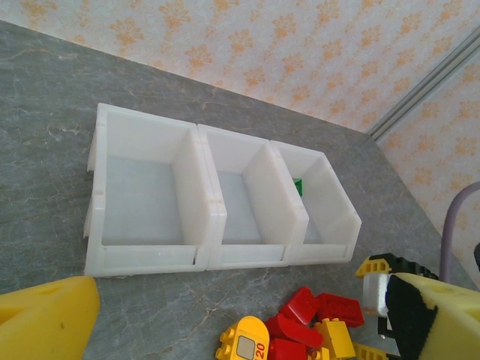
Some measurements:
how to center the jaws on the red lego near x=334, y=307? left or right, up or down, how much
a: right 124 mm, up 245 mm
b: right 124 mm, down 245 mm
c: left 124 mm, down 245 mm
d: left 124 mm, up 245 mm
=> b: right 124 mm, down 245 mm
Please report the distance between the fingertips and the rounded yellow lego near x=245, y=340.
a: 232 mm
b: 159 mm
=> a: 232 mm
Is the block near x=337, y=340 less than 700 mm from the gripper's fingertips?
a: Yes
b: No
=> a: Yes
After going 100 mm forward, am I still short of the red lego near x=334, y=307?
a: No
b: Yes
=> b: Yes
